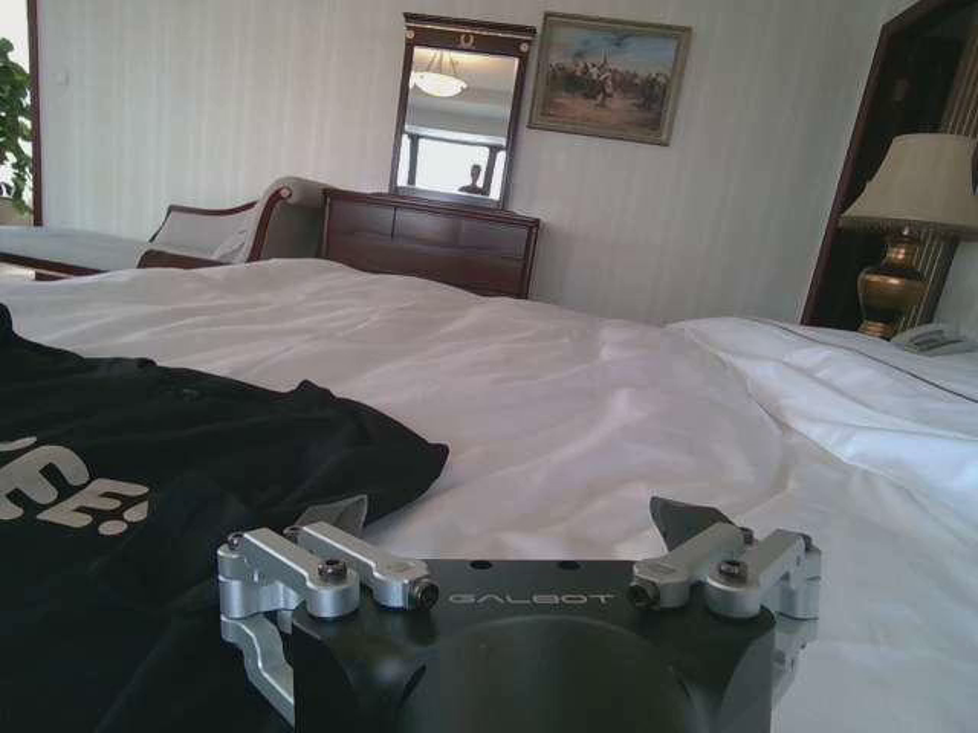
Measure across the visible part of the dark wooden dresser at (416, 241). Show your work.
Real size ~ 112.5 cm
Endpoints: (325, 228), (532, 258)
Size in the image = sqrt((532 - 325)**2 + (258 - 228)**2) = 209 px
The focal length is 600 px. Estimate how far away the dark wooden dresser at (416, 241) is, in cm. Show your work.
Distance = focal length * real size / size in the image = 600 * 112.5 / 209 = 323.0 cm
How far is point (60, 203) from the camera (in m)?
3.911
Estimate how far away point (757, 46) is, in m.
3.200
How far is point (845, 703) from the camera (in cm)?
28.2
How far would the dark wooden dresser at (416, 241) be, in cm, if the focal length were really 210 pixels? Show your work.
Distance = focal length * real size / size in the image = 210 * 112.5 / 209 = 113.0 cm
